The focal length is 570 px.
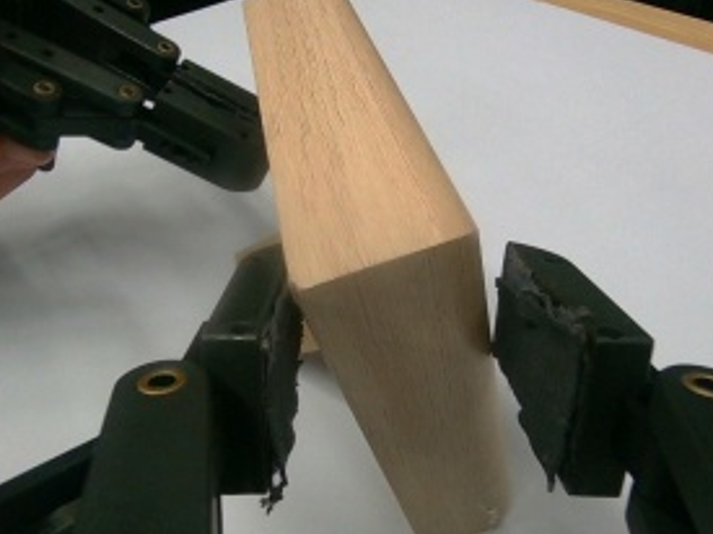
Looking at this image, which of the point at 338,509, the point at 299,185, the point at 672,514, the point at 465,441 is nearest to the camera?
the point at 672,514

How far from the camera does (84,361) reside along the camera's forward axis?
221 mm

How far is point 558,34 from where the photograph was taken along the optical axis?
0.403 meters

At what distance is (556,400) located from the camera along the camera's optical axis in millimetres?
78

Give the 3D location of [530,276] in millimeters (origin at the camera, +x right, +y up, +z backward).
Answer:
(26, -1, -86)

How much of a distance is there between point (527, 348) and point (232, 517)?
0.129m

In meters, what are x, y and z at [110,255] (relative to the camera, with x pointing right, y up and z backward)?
(-0.117, 0.006, -0.265)

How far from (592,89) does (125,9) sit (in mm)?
274

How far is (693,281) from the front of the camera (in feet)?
0.765

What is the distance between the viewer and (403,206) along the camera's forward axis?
0.280 feet

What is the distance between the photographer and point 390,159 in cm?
9.3

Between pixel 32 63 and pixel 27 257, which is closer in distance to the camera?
pixel 32 63

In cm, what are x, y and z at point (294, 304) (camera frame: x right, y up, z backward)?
(-1.0, -0.6, -8.8)

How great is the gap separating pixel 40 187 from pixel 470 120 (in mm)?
247

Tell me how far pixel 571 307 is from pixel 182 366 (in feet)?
0.168

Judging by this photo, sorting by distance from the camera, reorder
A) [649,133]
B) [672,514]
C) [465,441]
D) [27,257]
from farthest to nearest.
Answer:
[649,133] → [27,257] → [465,441] → [672,514]

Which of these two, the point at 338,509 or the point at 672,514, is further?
the point at 338,509

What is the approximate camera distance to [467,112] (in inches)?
13.22

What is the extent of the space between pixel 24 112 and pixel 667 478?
0.172 meters

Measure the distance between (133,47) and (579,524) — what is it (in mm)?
205

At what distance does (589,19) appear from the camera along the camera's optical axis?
0.419m

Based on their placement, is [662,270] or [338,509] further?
[662,270]

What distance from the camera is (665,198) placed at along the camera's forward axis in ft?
0.888
